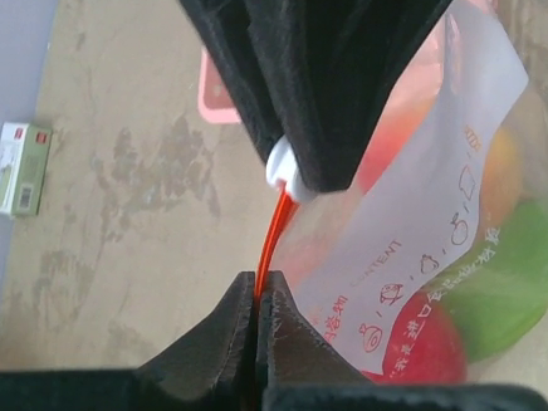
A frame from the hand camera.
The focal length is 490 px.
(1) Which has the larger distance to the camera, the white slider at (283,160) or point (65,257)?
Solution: point (65,257)
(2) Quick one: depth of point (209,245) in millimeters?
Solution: 466 millimetres
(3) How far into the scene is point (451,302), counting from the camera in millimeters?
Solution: 202 millimetres
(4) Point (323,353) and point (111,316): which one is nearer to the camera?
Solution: point (323,353)
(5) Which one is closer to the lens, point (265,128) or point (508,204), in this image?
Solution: point (265,128)
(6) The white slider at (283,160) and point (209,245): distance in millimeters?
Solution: 363 millimetres
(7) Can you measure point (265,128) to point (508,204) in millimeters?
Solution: 146 millimetres
